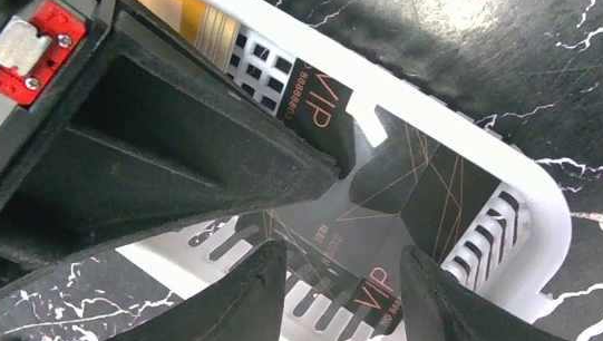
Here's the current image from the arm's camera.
Distance of the point at (148, 302) from the lens, in centimetres? -> 26.0
Tell me whether the point at (507, 177) is closer to the camera than the point at (217, 192). Write 1 for yes and 0 for no. -> 1
Along the viewing direction, how far away is the point at (437, 203), in centimetres? -> 15.6
Compare the point at (498, 123) with the point at (133, 268): which one is closer to the camera? -> point at (498, 123)
